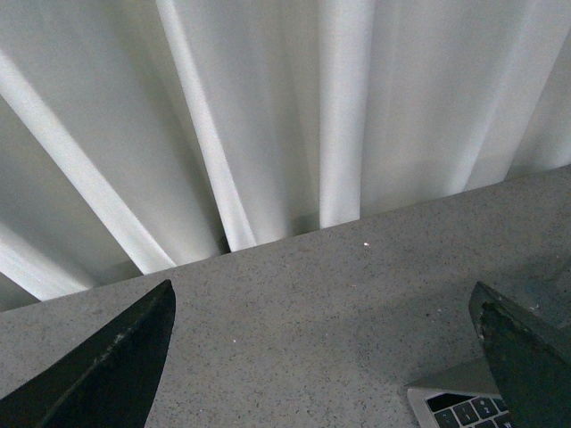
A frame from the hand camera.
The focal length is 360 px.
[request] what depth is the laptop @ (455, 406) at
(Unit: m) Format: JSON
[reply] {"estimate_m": 0.321}
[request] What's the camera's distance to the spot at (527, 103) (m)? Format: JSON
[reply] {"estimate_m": 0.411}
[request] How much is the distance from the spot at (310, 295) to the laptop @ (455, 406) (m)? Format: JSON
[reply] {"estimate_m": 0.181}
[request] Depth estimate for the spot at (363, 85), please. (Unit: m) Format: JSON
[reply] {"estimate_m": 0.323}
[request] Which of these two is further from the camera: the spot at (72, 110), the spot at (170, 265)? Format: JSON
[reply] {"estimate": "spot at (170, 265)"}
